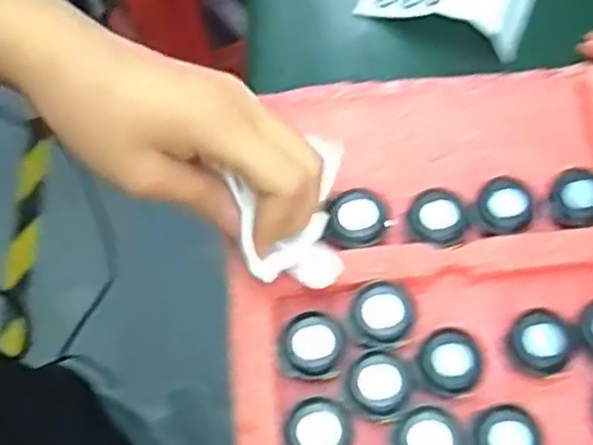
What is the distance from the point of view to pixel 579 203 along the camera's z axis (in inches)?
12.36

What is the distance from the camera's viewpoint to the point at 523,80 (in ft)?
1.157

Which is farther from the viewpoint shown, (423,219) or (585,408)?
(423,219)

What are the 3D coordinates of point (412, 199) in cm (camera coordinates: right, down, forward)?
(5.5, -1.1, 32.4)

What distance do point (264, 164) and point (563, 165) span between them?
15.5 cm

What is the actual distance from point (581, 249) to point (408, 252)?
7.8 cm

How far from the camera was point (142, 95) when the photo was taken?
0.254 meters

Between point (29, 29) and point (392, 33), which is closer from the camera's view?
point (29, 29)

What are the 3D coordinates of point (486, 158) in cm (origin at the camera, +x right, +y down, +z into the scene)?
(9.3, -3.1, 33.4)

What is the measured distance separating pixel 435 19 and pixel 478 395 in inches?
7.64

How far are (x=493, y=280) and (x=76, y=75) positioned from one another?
19.3 cm

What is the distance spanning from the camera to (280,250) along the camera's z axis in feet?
0.953

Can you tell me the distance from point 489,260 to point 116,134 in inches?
6.50

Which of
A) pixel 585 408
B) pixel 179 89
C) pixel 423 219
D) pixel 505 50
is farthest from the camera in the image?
pixel 505 50

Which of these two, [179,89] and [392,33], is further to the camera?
[392,33]

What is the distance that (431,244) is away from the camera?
1.024 ft

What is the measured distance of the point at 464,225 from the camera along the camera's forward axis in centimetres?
31.3

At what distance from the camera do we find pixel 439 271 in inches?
12.11

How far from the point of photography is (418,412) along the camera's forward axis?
11.25 inches

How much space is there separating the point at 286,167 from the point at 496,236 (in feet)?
0.359

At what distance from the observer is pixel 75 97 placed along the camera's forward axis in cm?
25.7

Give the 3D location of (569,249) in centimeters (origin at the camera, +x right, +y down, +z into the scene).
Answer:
(12.3, 1.2, 30.5)

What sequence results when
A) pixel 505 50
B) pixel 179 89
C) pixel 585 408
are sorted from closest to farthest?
pixel 179 89 → pixel 585 408 → pixel 505 50
